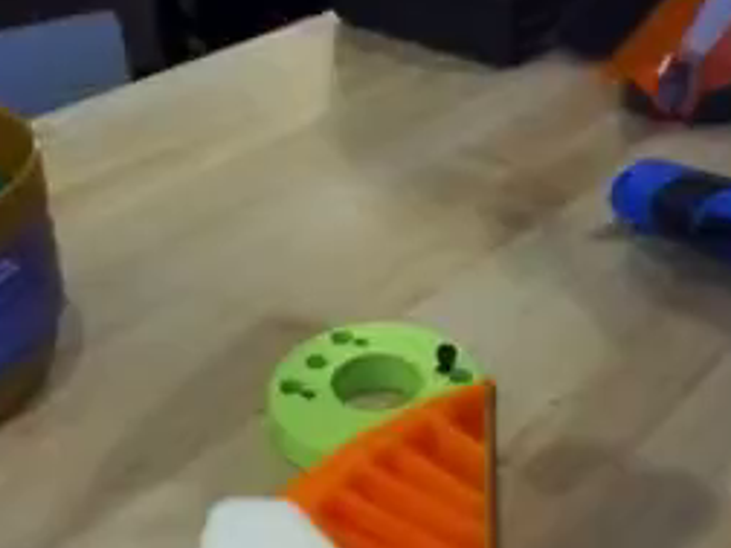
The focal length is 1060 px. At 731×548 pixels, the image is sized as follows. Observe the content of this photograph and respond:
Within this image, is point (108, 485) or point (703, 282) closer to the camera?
point (108, 485)

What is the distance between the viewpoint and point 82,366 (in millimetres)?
479

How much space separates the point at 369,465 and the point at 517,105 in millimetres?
576

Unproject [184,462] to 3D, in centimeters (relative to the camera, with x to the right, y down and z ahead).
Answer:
(-7.1, 7.5, 42.3)

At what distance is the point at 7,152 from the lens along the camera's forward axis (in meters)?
0.470

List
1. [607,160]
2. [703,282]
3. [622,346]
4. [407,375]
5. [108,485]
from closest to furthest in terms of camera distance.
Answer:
1. [108,485]
2. [407,375]
3. [622,346]
4. [703,282]
5. [607,160]

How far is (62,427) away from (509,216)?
0.267 m

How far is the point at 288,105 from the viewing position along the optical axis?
2.352ft

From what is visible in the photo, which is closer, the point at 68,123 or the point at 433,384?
the point at 433,384

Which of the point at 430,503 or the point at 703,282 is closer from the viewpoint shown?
the point at 430,503

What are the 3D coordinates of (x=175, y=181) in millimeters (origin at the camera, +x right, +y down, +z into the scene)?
(-106, -51, 626)

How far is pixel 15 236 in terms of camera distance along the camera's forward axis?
0.414 meters

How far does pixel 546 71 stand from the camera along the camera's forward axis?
0.765 meters

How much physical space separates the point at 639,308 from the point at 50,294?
26.8cm

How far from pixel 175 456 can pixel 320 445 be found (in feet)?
0.210

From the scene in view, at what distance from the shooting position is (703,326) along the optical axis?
1.622ft

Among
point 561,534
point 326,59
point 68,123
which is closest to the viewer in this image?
point 561,534

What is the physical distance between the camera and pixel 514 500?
1.306 ft

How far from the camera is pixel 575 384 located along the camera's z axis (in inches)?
18.09

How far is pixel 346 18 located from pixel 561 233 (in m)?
0.338

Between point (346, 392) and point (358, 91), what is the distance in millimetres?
336

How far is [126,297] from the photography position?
1.727 ft

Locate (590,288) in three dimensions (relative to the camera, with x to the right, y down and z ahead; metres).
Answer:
(0.113, 0.007, 0.524)
